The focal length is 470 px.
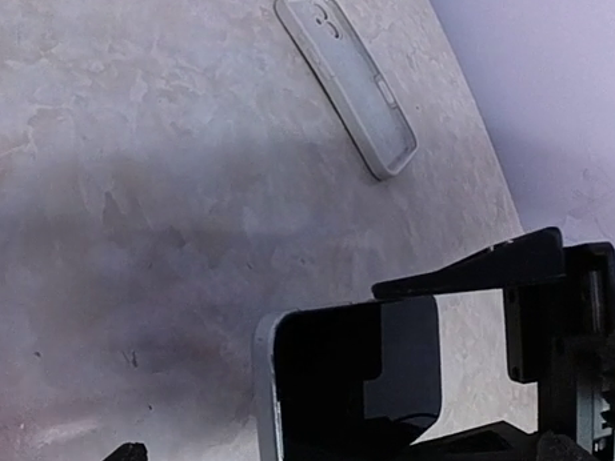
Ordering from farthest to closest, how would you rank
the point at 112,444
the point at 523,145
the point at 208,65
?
the point at 523,145 > the point at 208,65 > the point at 112,444

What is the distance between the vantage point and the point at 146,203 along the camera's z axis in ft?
0.606

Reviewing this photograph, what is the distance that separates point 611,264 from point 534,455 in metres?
0.087

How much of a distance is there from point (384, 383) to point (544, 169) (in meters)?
0.556

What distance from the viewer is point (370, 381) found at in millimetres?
170

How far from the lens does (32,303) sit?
0.139m

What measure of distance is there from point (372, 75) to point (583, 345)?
27.2 cm

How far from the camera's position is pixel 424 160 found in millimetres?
401

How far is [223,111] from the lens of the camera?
23.4cm

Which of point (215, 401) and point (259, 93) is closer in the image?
point (215, 401)

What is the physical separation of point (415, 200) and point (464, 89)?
0.295 metres

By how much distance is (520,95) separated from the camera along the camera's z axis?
0.619m

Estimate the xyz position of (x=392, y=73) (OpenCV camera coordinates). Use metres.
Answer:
(0.076, -0.143, 0.408)

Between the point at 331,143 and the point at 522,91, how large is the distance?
1.507 feet

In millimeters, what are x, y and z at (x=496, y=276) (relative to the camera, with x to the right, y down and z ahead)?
(74, 18, 173)

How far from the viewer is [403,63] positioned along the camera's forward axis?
438mm

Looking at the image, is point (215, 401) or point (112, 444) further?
point (215, 401)

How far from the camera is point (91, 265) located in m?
0.159

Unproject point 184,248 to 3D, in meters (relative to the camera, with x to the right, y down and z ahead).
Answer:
(-0.051, 0.007, 0.193)

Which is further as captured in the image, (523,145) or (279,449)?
(523,145)

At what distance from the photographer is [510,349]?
8.42 inches

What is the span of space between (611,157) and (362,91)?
1.418ft

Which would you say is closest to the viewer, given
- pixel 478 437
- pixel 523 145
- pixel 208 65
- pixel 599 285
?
pixel 599 285
